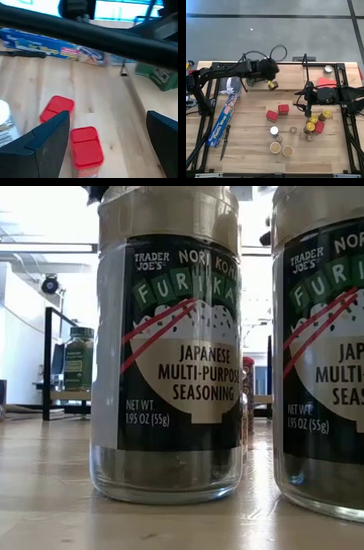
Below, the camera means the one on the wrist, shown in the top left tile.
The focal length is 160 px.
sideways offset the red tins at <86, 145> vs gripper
2.2 centimeters to the left
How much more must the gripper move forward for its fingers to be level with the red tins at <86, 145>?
~10.7 centimeters
